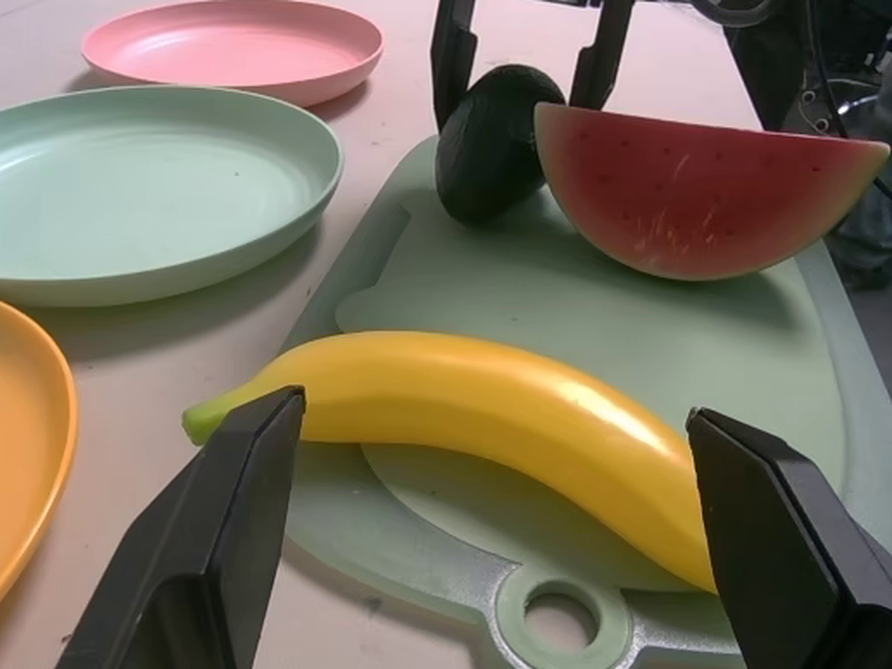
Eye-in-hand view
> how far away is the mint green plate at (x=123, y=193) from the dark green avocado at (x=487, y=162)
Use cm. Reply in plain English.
The 3D distance between the dark green avocado at (x=487, y=162) and the mint green plate at (x=123, y=193) comes to 17.2 cm.
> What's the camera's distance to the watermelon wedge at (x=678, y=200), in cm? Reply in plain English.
From the lens, the watermelon wedge at (x=678, y=200) is about 26.5 cm away.
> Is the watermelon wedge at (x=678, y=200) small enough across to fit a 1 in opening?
no
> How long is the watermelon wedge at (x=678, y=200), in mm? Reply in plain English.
Measured end to end, the watermelon wedge at (x=678, y=200) is approximately 113 mm.
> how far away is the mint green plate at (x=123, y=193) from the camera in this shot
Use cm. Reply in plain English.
Measured from the camera, the mint green plate at (x=123, y=193) is 32.0 cm away.
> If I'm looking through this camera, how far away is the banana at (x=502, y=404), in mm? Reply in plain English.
Along the camera's viewing axis, the banana at (x=502, y=404) is 181 mm out.
